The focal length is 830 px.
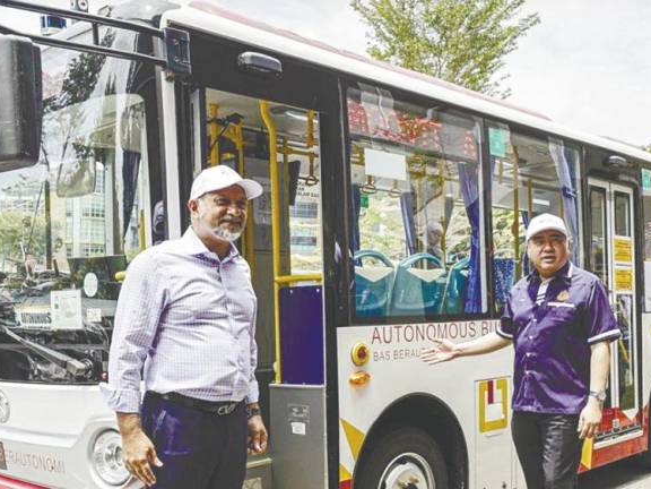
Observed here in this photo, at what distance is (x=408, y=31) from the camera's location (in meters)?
17.0

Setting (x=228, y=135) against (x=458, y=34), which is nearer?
(x=228, y=135)

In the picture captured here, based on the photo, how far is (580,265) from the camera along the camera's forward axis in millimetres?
6863

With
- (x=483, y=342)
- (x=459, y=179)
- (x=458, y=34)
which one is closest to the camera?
(x=483, y=342)

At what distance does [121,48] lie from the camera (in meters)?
4.03

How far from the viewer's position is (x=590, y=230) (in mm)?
7035

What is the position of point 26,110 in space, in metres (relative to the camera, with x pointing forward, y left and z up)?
(3.29, 1.20, 0.54)

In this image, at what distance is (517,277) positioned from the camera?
615cm

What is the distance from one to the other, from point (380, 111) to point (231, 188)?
1880 millimetres

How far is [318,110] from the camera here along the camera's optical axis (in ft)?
15.3

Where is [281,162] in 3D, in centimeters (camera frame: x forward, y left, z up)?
(563, 30, 56)

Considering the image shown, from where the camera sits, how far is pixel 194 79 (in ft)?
13.0

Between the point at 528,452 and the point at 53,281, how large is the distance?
103 inches

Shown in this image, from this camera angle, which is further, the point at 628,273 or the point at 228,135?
the point at 628,273

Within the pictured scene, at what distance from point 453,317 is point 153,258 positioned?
9.05ft

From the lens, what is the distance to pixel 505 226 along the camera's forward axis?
239 inches

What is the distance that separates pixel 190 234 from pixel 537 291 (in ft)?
6.52

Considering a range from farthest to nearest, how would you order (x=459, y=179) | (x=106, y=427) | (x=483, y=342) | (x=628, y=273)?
(x=628, y=273), (x=459, y=179), (x=483, y=342), (x=106, y=427)

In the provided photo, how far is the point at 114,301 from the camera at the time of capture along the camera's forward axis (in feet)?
13.1

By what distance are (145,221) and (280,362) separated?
124 centimetres

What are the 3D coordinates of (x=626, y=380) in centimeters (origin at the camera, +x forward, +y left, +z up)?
(736, -264, -119)

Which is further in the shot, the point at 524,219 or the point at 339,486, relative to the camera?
the point at 524,219

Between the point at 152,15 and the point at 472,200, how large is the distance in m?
2.64
